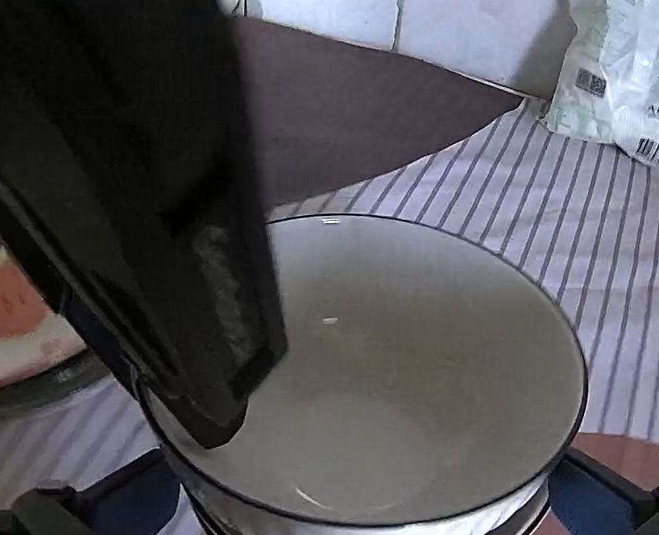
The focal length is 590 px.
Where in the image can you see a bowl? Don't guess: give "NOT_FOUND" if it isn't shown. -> (396, 359)
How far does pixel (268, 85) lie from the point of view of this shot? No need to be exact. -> 42 centimetres.
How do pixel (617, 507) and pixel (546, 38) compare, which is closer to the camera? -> Pixel (617, 507).
